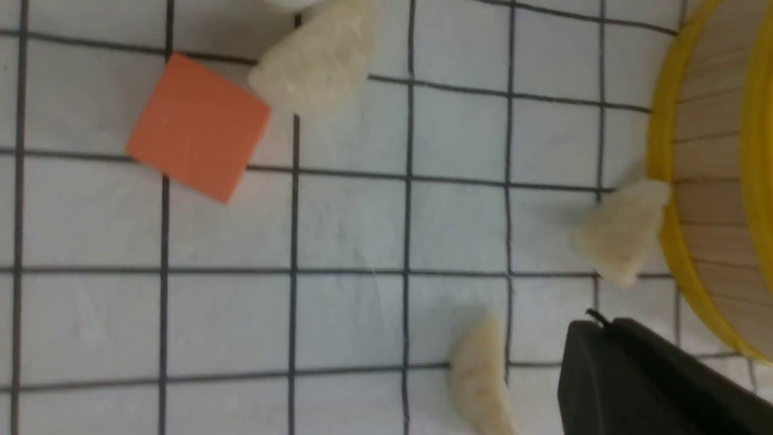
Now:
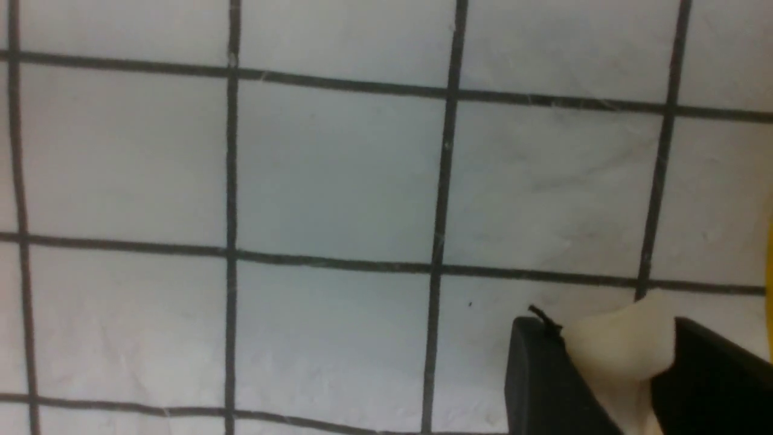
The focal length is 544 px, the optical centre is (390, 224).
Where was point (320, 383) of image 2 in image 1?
[452, 251]
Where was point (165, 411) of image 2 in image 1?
[373, 271]
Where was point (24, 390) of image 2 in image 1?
[290, 264]
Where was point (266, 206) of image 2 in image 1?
[425, 154]
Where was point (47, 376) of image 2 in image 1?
[304, 254]
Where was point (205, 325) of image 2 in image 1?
[394, 220]
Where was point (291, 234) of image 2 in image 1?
[437, 168]
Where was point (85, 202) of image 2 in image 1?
[333, 151]
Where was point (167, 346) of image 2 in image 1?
[373, 233]
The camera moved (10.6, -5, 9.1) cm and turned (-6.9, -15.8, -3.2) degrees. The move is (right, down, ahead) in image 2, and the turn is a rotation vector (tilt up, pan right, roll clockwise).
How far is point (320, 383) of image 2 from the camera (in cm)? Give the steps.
Match in image 1: (452, 251)
Lens distortion: small
Without the rotation = (452, 251) rotated by (6.9, 15.8, 3.2) degrees = (613, 193)
Disparity in x = 613 - 320 = 293 px
Pixels from centre = 613 - 390 = 223 px
Depth = (focal length * move right - pixels from centre * move ahead) / disparity = (544 * 10.6 - 223 * 9.1) / 293 = (5766.4 - 2029.3) / 293 = 3737.1 / 293 = 12.8 cm
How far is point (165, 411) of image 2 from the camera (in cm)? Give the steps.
Match in image 1: (373, 271)
Lens distortion: small
Without the rotation = (373, 271) rotated by (6.9, 15.8, 3.2) degrees = (525, 209)
Disparity in x = 525 - 165 = 360 px
Pixels from centre = 525 - 390 = 135 px
Depth = (focal length * move right - pixels from centre * move ahead) / disparity = (544 * 10.6 - 135 * 9.1) / 360 = (5766.4 - 1228.5) / 360 = 4537.9 / 360 = 12.6 cm
